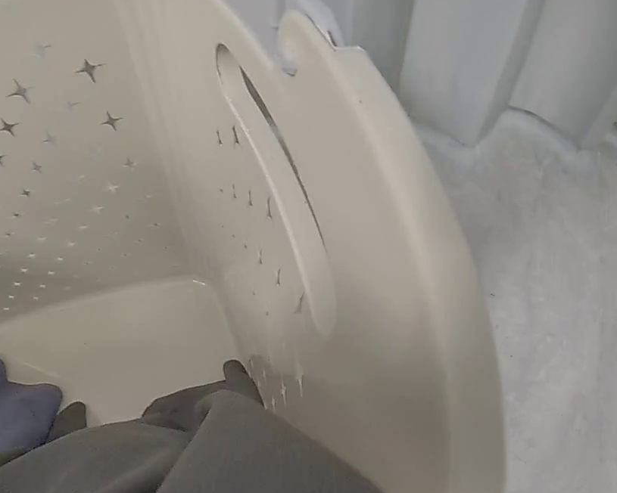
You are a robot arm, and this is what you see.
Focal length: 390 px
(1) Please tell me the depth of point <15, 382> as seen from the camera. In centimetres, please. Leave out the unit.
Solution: 32.0
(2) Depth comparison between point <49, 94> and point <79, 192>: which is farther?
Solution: point <79, 192>
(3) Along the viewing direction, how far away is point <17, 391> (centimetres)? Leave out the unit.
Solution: 29.4
